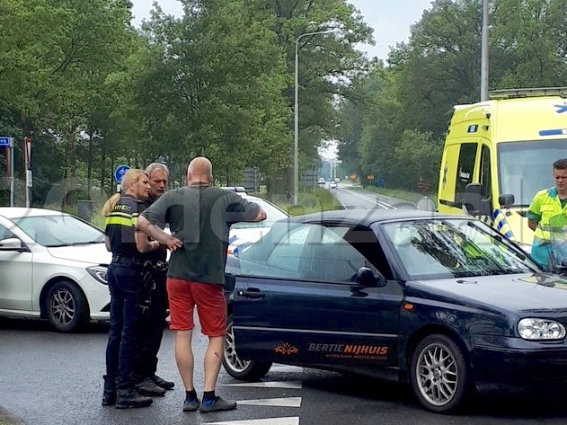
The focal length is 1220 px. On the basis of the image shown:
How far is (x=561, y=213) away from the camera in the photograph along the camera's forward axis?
1181 centimetres

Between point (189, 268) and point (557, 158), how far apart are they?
7667 mm

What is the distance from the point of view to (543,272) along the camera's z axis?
31.4ft

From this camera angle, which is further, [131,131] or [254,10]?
[254,10]

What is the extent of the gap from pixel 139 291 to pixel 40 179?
181 ft

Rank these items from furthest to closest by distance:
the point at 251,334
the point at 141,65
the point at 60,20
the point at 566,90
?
the point at 60,20 → the point at 141,65 → the point at 566,90 → the point at 251,334

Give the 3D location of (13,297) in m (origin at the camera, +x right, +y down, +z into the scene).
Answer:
(-3.20, 1.01, 14.35)

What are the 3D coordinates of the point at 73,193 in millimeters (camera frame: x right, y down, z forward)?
(-8080, -725, 46517)

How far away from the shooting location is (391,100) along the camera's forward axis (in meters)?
79.0

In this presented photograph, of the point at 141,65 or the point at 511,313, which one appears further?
the point at 141,65

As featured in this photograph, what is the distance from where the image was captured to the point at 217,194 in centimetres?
890

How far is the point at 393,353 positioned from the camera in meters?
9.00

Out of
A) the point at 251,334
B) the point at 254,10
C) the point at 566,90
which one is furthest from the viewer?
the point at 254,10

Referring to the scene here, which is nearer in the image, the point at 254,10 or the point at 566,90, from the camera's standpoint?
the point at 566,90

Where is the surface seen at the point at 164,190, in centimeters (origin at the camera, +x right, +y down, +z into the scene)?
(-99, -18, 1016)

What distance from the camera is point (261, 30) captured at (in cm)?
4034

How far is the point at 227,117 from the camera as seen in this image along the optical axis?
36.8m

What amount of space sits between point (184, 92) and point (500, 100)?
72.1 ft

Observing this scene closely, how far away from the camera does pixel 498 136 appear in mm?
15548

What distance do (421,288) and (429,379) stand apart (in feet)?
2.16

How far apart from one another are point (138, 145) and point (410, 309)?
30.2m

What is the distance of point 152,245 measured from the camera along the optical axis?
30.1 ft

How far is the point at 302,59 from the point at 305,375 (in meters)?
56.4
